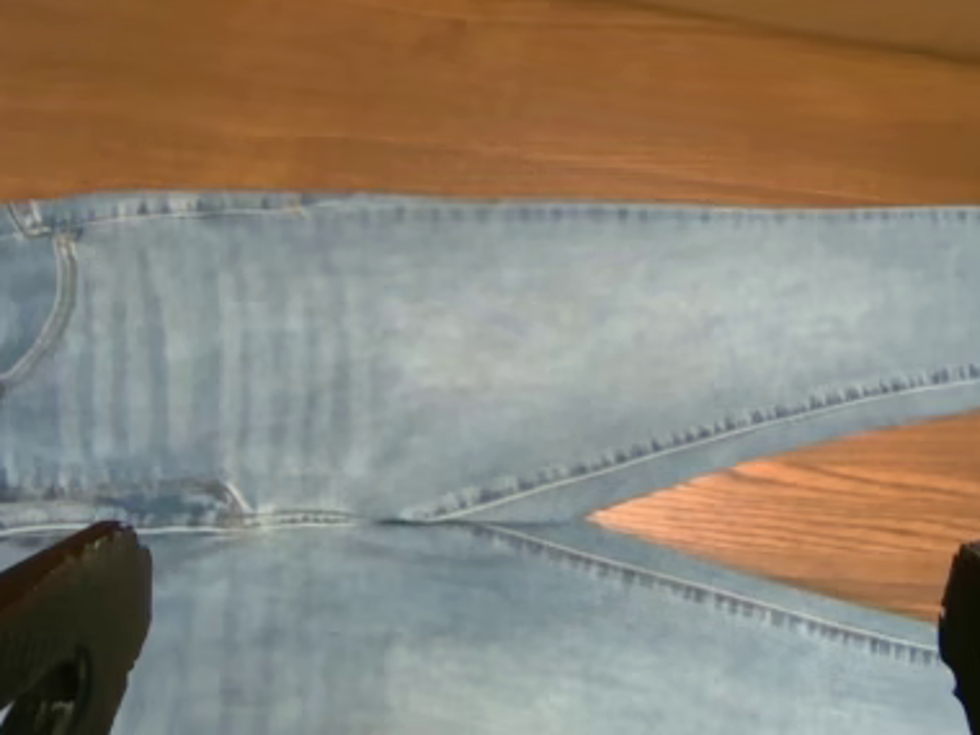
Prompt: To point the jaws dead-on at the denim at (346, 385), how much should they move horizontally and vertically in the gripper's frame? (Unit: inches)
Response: left: 5.0, down: 8.7

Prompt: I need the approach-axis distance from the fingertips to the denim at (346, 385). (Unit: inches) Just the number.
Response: 14.4

